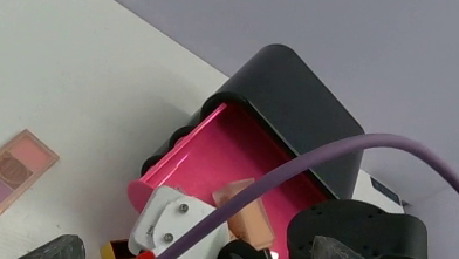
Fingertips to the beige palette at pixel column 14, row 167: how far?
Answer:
36.4 centimetres
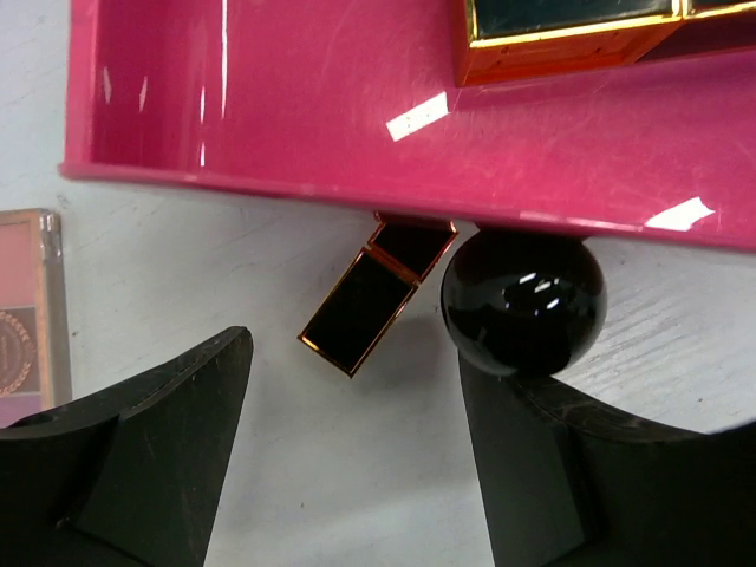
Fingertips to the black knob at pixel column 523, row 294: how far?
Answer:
7.9 centimetres
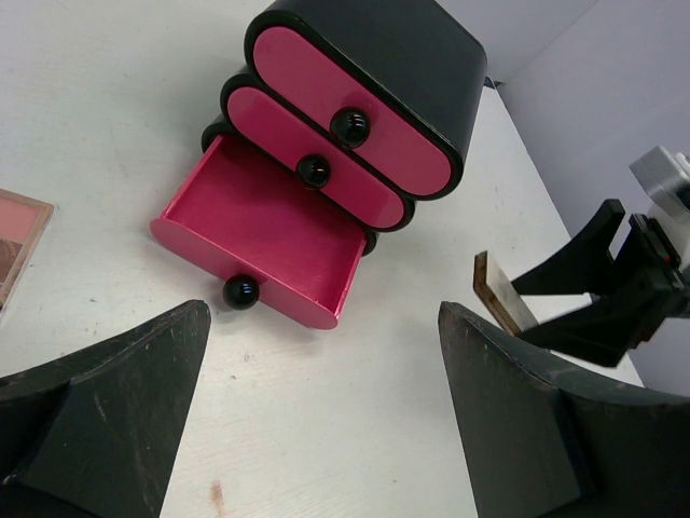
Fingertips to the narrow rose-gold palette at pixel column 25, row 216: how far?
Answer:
28.1 centimetres
